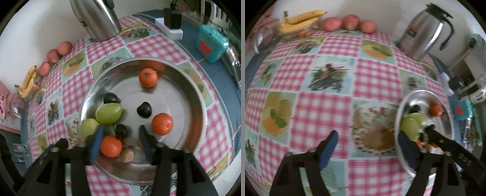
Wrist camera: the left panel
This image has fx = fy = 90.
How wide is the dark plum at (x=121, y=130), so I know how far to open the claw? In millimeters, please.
21 millimeters
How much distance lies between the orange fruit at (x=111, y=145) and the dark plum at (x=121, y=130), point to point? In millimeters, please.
About 29 millimeters, straight-line.
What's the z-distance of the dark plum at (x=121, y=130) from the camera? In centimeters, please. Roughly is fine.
Estimated at 15 centimeters.
